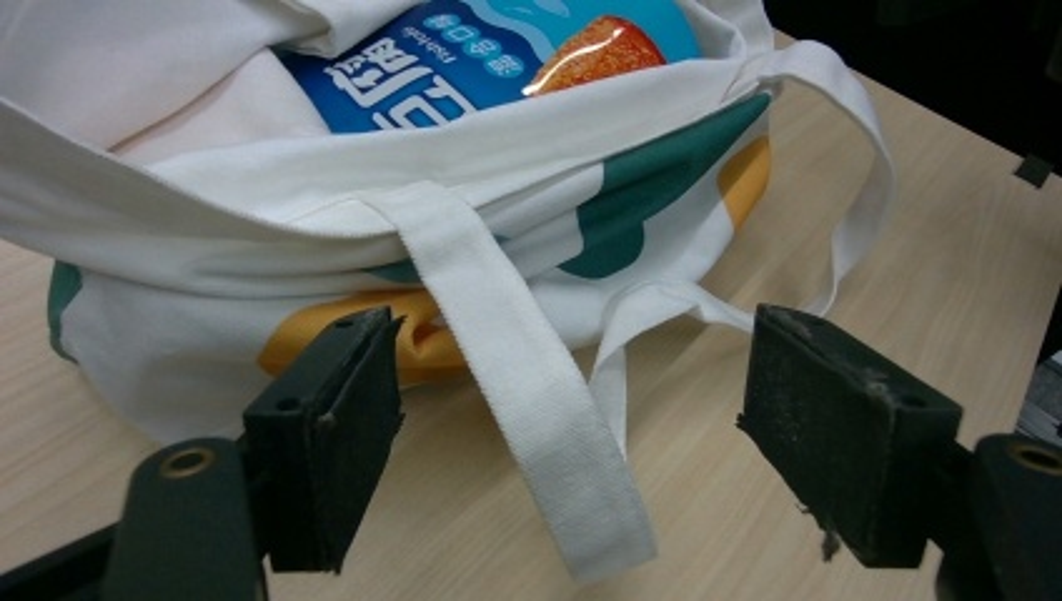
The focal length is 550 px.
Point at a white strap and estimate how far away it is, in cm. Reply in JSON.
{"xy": [524, 401], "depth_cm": 12.8}
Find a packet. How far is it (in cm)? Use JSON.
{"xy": [502, 58], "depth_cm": 23.6}
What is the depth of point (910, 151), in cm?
42.4
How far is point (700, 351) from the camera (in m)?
0.263
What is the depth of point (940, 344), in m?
0.297
